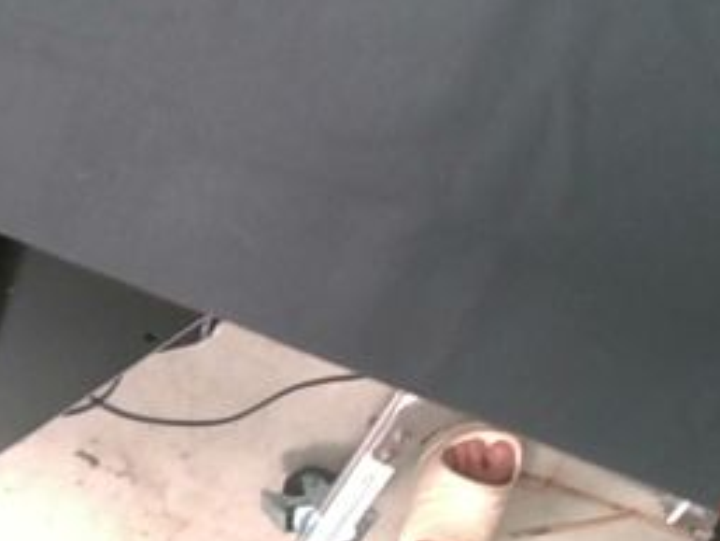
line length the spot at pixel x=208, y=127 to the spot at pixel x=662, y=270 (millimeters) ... 125
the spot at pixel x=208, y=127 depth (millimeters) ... 277
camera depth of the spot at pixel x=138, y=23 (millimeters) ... 264
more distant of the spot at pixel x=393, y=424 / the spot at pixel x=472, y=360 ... spot at pixel x=393, y=424
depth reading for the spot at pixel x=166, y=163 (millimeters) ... 282
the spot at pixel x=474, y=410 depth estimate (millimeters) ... 318
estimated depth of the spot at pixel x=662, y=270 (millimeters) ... 296
